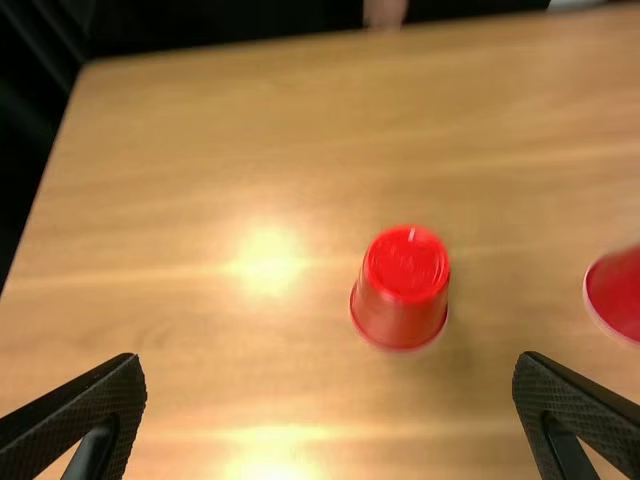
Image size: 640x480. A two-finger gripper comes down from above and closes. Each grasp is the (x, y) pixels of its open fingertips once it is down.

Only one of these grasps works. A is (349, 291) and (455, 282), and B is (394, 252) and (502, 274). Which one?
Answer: A

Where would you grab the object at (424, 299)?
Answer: [[349, 278], [457, 303]]

